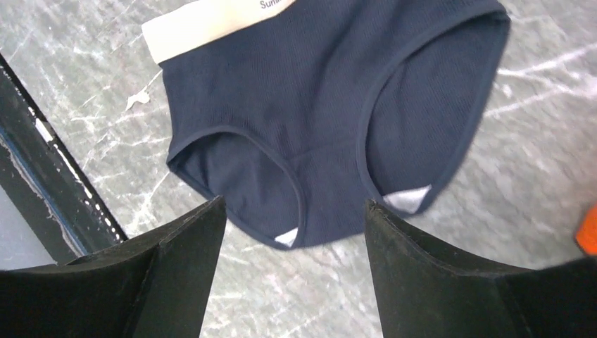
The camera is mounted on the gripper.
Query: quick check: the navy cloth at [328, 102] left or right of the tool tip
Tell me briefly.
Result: Right.
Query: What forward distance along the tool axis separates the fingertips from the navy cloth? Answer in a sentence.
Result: I'd say 124 millimetres.
